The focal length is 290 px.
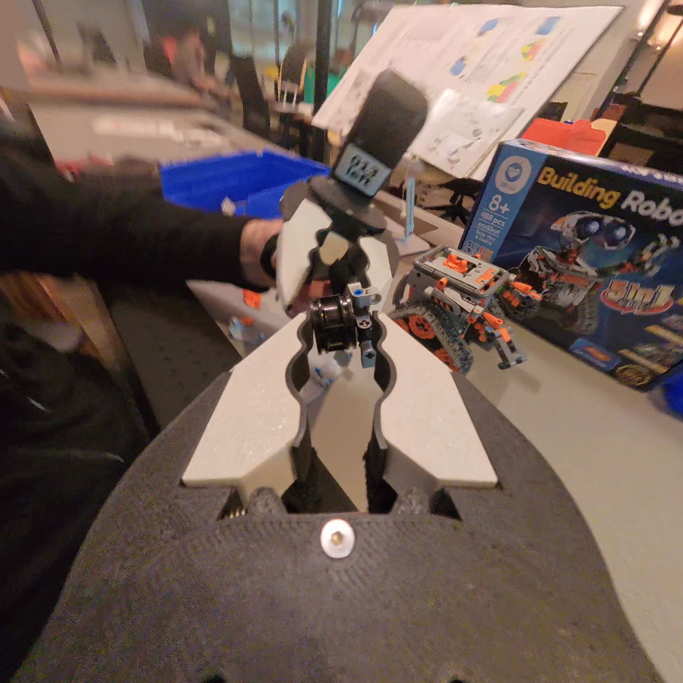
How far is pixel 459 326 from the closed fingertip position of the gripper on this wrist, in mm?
241

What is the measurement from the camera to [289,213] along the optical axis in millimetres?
189

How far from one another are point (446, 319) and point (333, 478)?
0.216 m

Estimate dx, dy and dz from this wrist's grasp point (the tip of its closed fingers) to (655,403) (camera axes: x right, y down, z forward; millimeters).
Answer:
(410, 96, 222)

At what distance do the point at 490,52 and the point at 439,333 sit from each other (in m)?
0.509

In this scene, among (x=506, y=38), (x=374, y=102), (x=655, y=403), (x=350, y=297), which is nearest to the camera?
(x=350, y=297)

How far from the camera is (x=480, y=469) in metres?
0.065

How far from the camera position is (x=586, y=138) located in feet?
4.460

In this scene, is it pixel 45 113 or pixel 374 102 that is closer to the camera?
pixel 374 102

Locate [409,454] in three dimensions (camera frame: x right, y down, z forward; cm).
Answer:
(1.6, 2.7, 6.8)

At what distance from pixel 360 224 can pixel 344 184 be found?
55mm

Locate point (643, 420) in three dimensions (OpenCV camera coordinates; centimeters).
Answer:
(37.2, 9.8, 35.3)

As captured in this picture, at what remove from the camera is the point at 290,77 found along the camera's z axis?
2.768m

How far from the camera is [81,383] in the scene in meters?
0.305

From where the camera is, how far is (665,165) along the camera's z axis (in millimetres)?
946

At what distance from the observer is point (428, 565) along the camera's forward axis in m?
0.046

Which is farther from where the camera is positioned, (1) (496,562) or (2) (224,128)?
(2) (224,128)

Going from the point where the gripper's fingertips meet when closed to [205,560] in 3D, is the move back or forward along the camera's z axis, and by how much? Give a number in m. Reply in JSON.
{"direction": "back", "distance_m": 0.106}

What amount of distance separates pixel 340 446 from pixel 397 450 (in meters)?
0.231

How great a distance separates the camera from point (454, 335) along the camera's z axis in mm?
340

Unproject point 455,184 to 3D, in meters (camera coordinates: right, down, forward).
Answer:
(0.826, -1.135, 2.076)

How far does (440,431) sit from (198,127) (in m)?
1.779

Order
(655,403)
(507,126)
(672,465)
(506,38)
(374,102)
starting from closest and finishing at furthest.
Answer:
(374,102) → (672,465) → (655,403) → (507,126) → (506,38)

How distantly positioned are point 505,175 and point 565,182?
0.243 ft

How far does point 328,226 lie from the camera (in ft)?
0.661

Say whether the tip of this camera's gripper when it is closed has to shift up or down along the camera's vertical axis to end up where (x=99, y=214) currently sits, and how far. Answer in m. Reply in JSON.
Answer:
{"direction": "up", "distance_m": 0.125}

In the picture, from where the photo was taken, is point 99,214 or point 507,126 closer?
point 99,214
